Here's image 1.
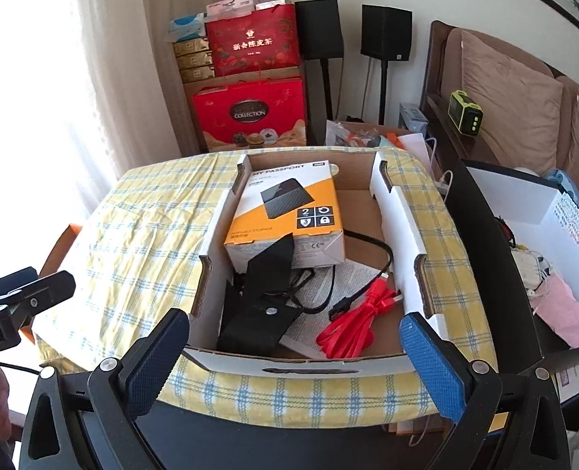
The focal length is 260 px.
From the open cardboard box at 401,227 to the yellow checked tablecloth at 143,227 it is 0.335 m.
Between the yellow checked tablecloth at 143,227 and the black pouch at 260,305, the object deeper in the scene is the yellow checked tablecloth.
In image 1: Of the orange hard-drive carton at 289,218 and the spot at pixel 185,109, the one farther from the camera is the spot at pixel 185,109.
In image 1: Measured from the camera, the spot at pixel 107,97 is 0.389 m away.
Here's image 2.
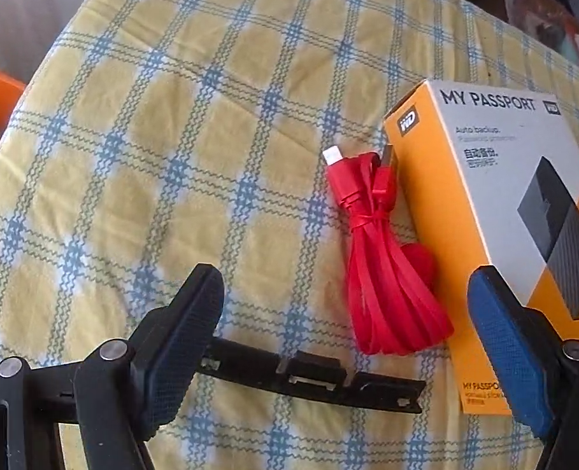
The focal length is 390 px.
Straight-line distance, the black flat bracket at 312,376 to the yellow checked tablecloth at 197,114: 0.115 m.
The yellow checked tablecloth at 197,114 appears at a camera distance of 0.159 m.
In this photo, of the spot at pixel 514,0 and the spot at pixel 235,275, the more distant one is the spot at pixel 514,0.
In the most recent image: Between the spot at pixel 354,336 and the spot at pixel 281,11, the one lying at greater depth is the spot at pixel 281,11.
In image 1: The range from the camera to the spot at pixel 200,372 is 0.188 m.
